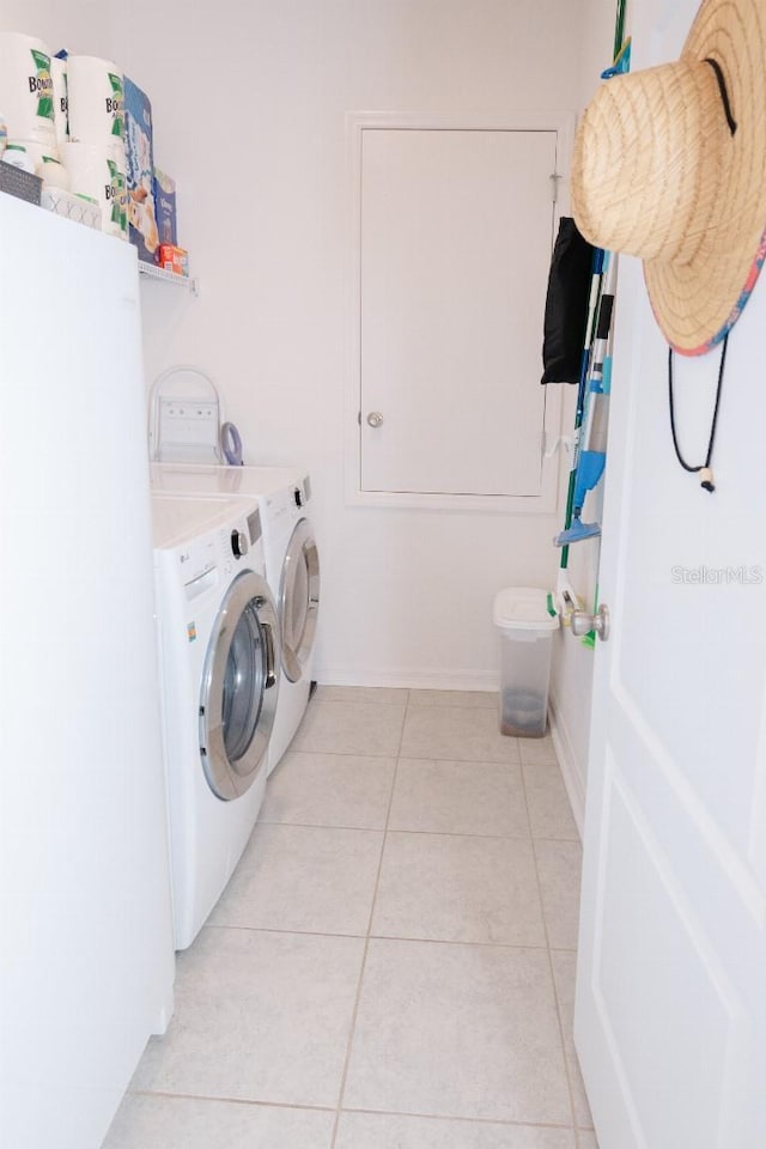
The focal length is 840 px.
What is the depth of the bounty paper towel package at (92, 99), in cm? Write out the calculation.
Edges: (94, 57), (96, 143)
Real size: about 23.3 cm
Size in pixels = sqrt((96 - 94)^2 + (143 - 57)^2) = 86 px
Distance = focal length * real size / size in pixels = 840 * 23.3 / 86 = 227.6 cm
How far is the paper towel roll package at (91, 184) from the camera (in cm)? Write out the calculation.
Edges: (64, 146), (128, 225)
Real size: about 27.5 cm
Size in pixels = sqrt((128 - 64)^2 + (225 - 146)^2) = 102 px
Distance = focal length * real size / size in pixels = 840 * 27.5 / 102 = 226.5 cm
